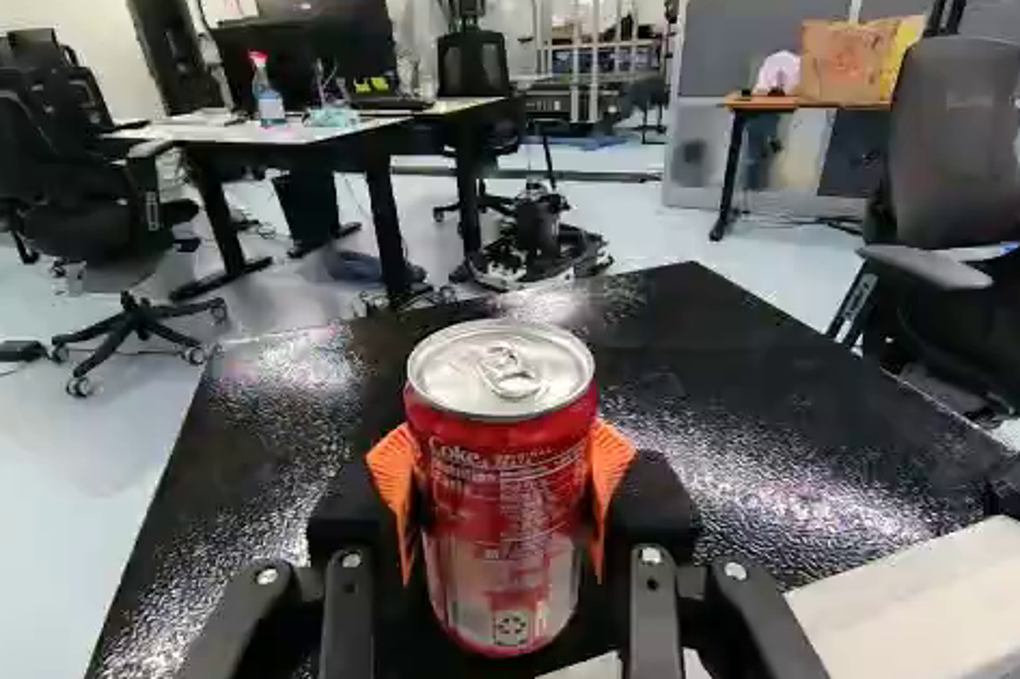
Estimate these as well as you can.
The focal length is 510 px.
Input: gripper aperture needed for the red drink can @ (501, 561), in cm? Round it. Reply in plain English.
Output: It's about 5 cm across.
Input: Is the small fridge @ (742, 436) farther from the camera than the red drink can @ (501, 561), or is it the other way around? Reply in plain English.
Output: The small fridge sits farther back.
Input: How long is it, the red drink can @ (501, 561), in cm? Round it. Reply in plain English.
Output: Roughly 11 cm.
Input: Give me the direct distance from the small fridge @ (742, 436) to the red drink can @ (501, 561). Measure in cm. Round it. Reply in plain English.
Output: ~20 cm
